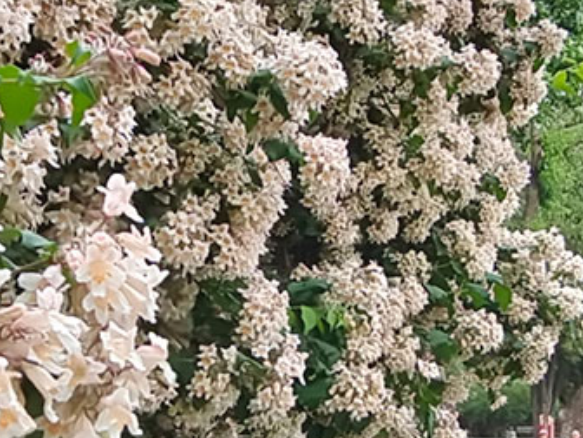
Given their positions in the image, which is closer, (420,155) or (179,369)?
(179,369)

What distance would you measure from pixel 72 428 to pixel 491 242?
2849 mm

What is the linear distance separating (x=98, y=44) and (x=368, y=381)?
121cm

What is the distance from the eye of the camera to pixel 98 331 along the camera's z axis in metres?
1.66

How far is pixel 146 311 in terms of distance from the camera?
170cm

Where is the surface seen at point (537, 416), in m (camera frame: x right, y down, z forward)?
(7.05, 5.64, 38.75)

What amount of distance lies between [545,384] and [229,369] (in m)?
36.4

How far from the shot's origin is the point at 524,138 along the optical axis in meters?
13.8

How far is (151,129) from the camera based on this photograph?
300 cm

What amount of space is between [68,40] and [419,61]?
1.23 m

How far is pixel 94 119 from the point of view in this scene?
2.65m

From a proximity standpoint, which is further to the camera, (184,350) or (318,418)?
(318,418)

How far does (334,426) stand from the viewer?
12.2 ft

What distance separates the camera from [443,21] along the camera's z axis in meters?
4.11

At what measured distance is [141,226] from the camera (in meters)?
2.90

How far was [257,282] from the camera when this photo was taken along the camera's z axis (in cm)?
319

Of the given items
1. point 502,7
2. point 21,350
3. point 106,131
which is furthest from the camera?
point 502,7

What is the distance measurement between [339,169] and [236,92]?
0.40m

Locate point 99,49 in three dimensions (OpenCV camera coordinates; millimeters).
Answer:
(-370, -325, 2674)

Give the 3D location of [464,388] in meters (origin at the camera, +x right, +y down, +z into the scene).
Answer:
(0.58, 0.57, 4.53)

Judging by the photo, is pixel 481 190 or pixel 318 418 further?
pixel 481 190

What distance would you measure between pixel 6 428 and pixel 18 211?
891mm

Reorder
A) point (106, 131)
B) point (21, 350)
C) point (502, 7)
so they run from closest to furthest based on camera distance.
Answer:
point (21, 350), point (106, 131), point (502, 7)
